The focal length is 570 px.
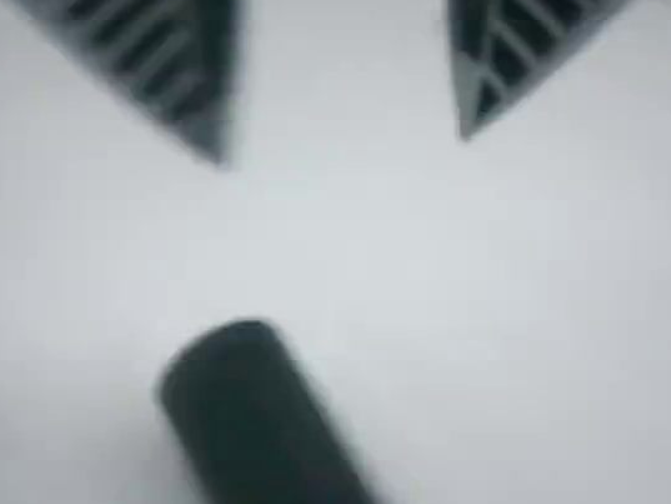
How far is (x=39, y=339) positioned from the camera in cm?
23.7

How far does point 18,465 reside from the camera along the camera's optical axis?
292 millimetres

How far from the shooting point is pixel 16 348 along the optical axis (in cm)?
24.2

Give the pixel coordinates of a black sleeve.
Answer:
[263, 420]

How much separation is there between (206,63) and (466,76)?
0.132 ft

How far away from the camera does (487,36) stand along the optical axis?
81 millimetres

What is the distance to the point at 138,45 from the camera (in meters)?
0.08

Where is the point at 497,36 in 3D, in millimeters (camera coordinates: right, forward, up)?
(23, 81, 31)

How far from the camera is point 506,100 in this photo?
8.7 cm

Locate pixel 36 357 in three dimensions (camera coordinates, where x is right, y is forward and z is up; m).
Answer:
(-0.129, 0.244, -0.045)

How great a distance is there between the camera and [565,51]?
77 mm

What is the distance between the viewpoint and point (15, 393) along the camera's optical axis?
0.26 meters
